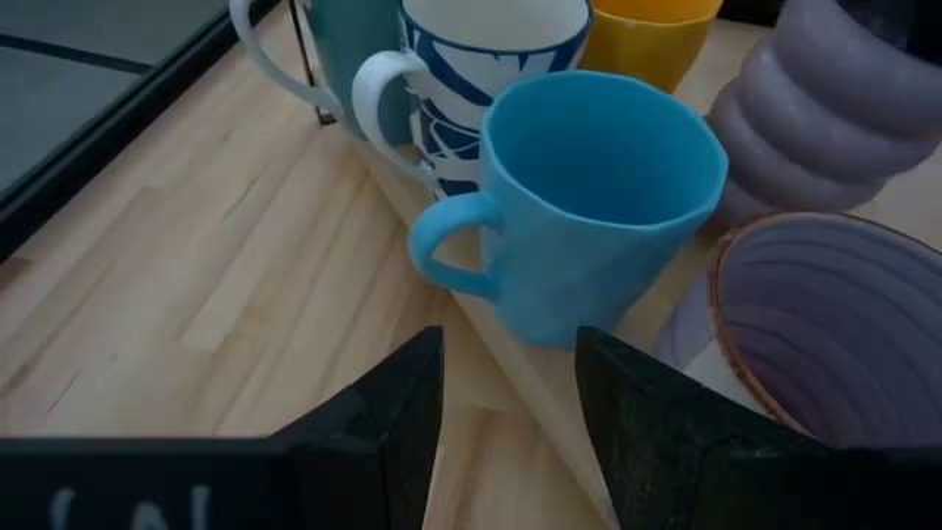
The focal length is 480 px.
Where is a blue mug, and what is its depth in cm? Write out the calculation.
Location: (604, 164)
Edge pixels: (499, 316), (649, 86)
Apparent span = √((649 - 499)² + (316 - 86)²) = 275 px
Physical span ≈ 11.5 cm
Distance from the camera = focal length · physical span / apparent span = 480 · 11.5 / 275 = 20.1 cm
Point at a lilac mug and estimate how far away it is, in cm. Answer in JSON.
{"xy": [802, 330], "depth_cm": 17.0}
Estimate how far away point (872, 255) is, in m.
0.145
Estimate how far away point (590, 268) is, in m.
0.163
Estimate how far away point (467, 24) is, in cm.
19.8
